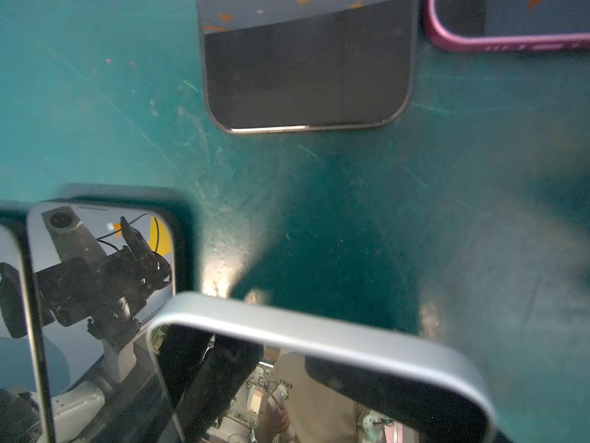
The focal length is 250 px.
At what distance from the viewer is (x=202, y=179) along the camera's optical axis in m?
0.10

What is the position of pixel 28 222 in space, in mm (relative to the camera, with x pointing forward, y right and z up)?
(106, -117, 0)

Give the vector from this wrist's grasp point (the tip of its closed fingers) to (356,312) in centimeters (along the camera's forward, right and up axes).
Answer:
(0.4, 2.7, 1.1)

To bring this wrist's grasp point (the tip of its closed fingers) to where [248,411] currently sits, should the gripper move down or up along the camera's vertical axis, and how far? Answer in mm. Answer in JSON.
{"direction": "down", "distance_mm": 23}

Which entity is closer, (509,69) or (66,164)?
(509,69)

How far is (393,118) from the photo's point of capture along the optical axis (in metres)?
0.08

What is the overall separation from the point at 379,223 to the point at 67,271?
133mm

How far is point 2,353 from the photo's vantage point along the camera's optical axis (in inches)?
4.91

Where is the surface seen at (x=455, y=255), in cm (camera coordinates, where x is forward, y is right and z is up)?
(9.2, 5.8, -1.1)

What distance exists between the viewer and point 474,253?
0.298 feet

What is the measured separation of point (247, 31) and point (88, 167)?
0.09 metres

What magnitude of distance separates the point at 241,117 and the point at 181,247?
5.5cm

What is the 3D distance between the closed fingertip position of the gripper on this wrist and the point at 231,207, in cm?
5.5

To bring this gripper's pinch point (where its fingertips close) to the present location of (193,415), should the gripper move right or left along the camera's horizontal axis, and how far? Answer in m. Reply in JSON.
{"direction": "left", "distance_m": 0.025}

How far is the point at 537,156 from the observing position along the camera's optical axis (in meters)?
0.08

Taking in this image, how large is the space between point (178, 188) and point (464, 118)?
0.356 feet

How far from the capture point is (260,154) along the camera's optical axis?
0.09 meters

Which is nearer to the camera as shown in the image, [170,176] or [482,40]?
[482,40]

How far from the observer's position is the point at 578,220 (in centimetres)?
8.4

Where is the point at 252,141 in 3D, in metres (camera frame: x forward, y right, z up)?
(0.094, -0.017, 0.029)

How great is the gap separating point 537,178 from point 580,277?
0.116 feet

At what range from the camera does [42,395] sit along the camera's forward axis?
12.5 centimetres

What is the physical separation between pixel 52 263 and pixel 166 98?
3.33 inches

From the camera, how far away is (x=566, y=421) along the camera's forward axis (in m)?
0.10

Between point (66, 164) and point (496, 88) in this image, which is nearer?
point (496, 88)
